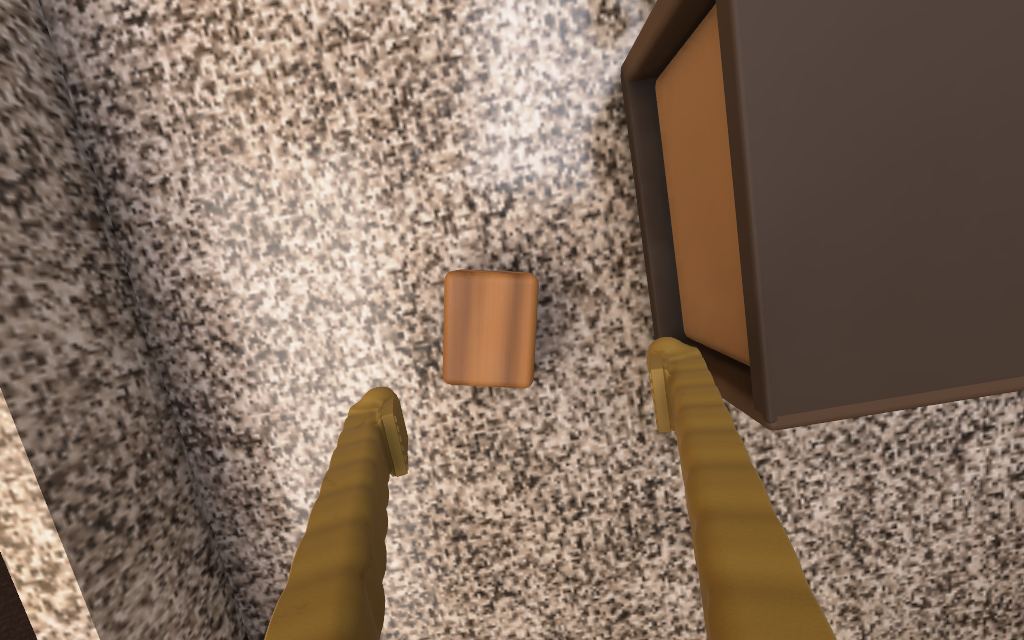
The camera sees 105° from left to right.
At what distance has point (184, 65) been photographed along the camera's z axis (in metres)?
0.36

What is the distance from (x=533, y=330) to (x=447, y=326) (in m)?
0.07

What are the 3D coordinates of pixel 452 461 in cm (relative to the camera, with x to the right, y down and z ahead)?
(-6.3, 14.9, 41.5)

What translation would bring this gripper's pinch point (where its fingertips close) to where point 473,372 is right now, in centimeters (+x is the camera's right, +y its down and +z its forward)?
(-4.0, 0.1, 10.8)

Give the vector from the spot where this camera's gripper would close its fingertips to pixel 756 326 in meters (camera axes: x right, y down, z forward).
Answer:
(0.123, -0.040, -0.019)

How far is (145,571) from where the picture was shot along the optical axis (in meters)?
0.36

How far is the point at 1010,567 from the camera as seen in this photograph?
0.42 m

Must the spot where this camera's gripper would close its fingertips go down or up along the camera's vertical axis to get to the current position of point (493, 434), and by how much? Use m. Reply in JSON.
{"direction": "down", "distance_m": 0.075}

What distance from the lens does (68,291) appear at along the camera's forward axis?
1.100ft

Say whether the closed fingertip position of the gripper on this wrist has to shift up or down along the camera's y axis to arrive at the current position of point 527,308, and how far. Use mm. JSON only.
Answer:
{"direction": "up", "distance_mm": 53}

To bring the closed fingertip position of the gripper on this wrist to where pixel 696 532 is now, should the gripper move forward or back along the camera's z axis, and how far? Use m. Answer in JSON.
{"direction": "back", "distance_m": 0.141}

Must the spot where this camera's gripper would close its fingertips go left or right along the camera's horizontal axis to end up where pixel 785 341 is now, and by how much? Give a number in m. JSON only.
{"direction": "right", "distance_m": 0.137}

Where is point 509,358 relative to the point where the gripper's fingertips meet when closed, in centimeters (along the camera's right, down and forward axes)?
(-1.0, -1.1, 10.6)

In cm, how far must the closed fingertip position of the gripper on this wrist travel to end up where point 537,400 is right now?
17.9

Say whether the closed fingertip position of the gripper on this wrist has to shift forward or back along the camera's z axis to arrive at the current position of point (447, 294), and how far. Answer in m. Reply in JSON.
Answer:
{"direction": "forward", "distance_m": 0.099}

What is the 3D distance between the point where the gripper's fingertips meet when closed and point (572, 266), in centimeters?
18.7

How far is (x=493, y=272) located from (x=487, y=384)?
96 mm

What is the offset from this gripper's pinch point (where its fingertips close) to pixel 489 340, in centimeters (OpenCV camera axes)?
(-2.6, -2.6, 10.4)

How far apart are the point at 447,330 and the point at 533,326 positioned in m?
0.07

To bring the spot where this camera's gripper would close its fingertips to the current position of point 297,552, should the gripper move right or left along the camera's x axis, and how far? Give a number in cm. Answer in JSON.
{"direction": "left", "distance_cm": 6.3}
